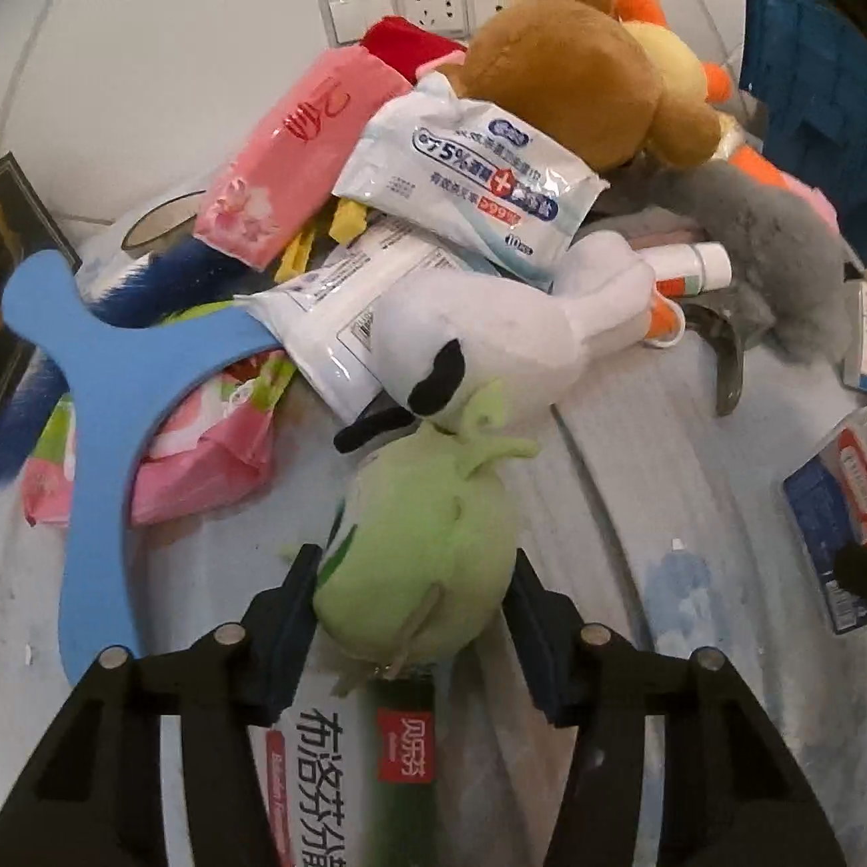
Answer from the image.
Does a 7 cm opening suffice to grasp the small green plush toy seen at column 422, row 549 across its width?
yes
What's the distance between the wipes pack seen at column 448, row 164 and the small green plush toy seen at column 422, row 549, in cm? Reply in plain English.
Straight-line distance, the wipes pack seen at column 448, row 164 to the small green plush toy seen at column 422, row 549: 14.7 cm.
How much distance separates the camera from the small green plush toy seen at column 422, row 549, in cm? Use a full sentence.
The camera sees the small green plush toy seen at column 422, row 549 at a depth of 8.5 cm.
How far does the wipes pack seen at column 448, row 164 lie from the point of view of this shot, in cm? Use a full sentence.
The range from the camera to the wipes pack seen at column 448, row 164 is 13.6 cm.
